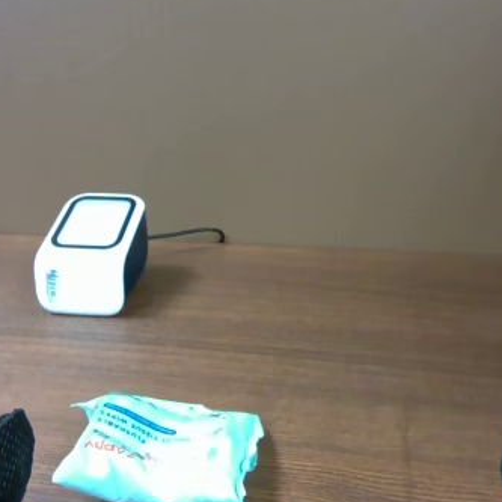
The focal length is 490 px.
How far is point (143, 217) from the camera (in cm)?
51.8
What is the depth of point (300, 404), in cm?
36.9
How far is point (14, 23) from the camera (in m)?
0.549
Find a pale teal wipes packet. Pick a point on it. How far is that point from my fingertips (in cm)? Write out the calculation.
Where the fingertips would meet: pixel (267, 438), depth ≈ 9.5 cm
Pale teal wipes packet: pixel (163, 454), depth ≈ 28.7 cm
Ahead = object depth - fingertip depth = 28.7 - 9.5 = 19.2 cm
Right of the fingertips ≈ -6.2 cm
Down from the fingertips ≈ 8.0 cm
Straight-line distance = √(ahead² + right² + down²) = √(19.2² + (-6.2)² + 8.0²) = 21.7 cm
